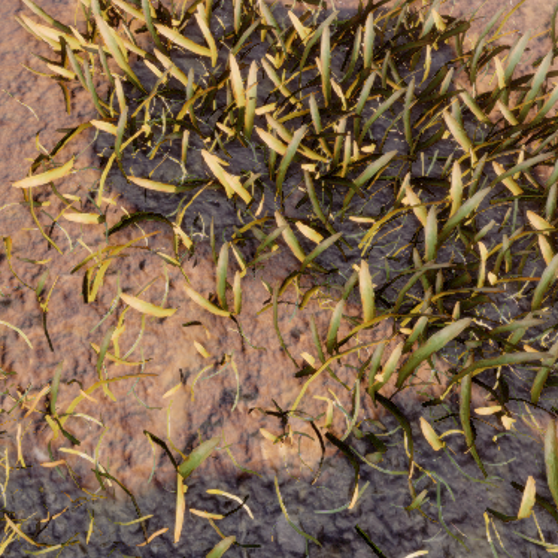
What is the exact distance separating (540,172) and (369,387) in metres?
3.08

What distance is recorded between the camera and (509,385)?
3972 mm

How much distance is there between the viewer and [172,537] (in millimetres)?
2988

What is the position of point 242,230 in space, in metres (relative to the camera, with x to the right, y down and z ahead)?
(-0.31, -0.41, 3.88)

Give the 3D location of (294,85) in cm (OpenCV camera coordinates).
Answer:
(15, -205, 487)

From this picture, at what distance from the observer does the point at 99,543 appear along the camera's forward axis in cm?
288

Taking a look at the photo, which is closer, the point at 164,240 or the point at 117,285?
the point at 117,285

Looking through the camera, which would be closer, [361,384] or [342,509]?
[342,509]

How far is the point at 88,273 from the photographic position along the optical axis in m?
3.12

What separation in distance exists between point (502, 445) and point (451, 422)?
356mm

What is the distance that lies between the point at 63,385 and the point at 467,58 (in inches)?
216

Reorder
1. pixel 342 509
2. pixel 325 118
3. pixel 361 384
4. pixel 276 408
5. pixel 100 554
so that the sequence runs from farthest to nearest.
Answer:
pixel 325 118 > pixel 361 384 > pixel 276 408 > pixel 342 509 > pixel 100 554

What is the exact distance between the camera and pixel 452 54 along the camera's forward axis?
562cm

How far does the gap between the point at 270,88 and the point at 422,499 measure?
12.3ft

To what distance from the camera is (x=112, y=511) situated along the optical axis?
9.69 feet

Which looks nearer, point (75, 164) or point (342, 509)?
point (342, 509)

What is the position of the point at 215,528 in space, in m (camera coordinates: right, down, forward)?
(-0.39, 1.41, 2.93)

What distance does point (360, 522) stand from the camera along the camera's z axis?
3.31 metres

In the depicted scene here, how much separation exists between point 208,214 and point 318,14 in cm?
299

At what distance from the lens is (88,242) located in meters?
3.60

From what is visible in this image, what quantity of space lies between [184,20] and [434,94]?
2563mm

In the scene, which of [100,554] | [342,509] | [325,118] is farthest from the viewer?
[325,118]

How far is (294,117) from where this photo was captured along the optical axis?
448 centimetres
